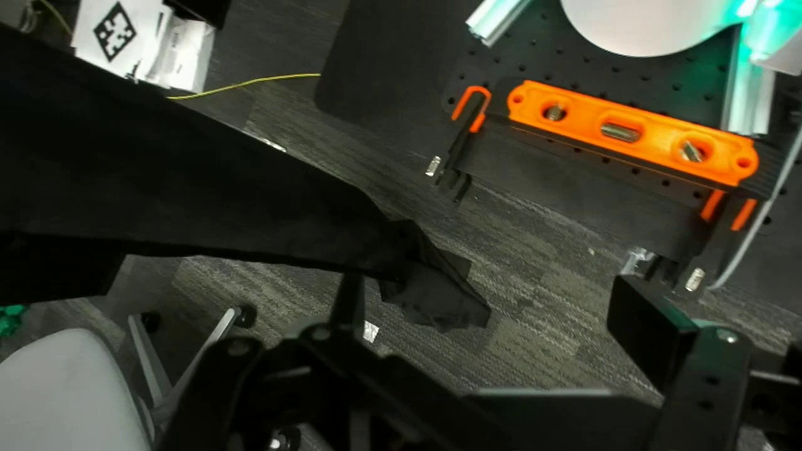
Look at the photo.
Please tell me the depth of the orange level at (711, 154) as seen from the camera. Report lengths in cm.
approximately 35.6cm
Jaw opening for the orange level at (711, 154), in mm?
approximately 40mm
